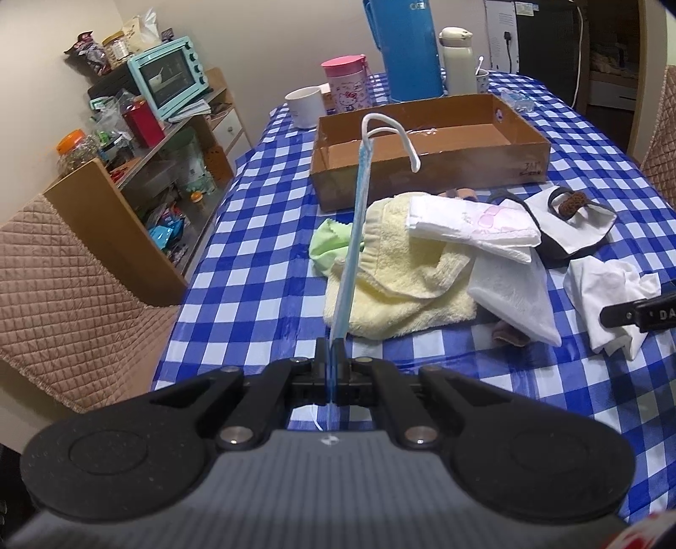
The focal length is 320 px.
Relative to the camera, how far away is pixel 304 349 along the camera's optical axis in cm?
29.7

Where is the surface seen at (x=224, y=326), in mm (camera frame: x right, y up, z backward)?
(-120, -67, -342)

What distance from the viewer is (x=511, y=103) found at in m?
0.544

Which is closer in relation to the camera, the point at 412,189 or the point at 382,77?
the point at 412,189

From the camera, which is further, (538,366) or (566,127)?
(566,127)

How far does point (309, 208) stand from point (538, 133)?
357 mm

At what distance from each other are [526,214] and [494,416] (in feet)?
0.812

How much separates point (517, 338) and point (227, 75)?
1521 mm

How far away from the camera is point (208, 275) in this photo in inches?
16.08

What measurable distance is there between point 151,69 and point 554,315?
1339mm

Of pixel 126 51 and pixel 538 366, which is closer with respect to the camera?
pixel 538 366

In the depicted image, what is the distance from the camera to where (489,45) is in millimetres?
989

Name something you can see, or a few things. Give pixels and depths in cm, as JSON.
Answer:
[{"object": "table", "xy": [262, 237], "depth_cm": 43.6}]

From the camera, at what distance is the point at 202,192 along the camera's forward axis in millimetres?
1227

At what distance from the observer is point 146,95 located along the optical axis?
856mm

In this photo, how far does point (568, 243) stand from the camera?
0.887 ft

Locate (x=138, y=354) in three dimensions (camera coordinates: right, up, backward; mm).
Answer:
(-558, -253, -776)

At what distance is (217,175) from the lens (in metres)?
1.269
